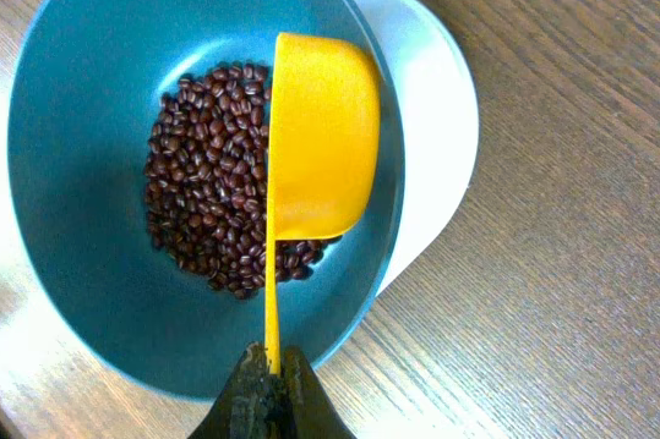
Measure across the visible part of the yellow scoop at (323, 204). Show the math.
Real size ~ 2.9 cm
Edge pixels: (267, 202), (364, 207)
Size in pixels = sqrt((364 - 267)**2 + (207 - 202)**2) = 97 px
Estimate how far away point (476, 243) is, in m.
0.200
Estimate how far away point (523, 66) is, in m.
0.182
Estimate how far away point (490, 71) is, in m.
0.187
